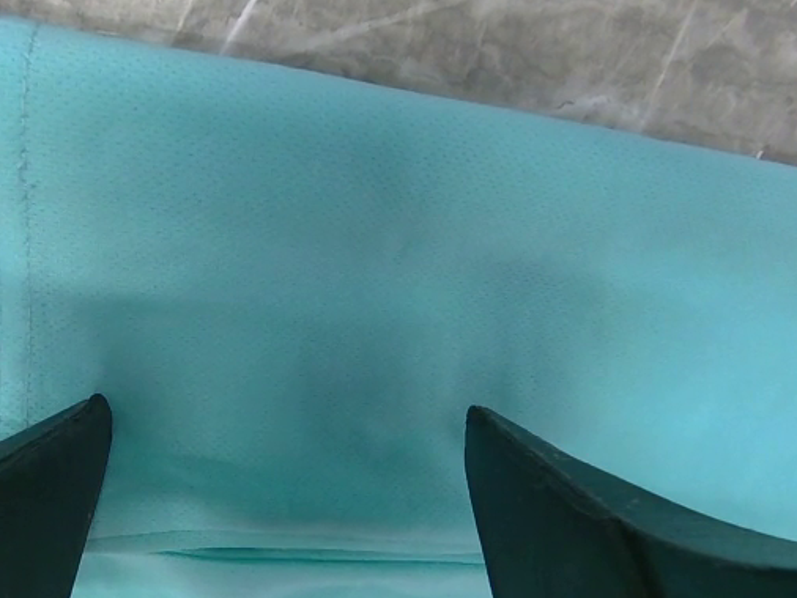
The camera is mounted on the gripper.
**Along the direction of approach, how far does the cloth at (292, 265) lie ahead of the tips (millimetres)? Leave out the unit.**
25

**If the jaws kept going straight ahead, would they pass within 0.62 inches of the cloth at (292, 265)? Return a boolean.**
false

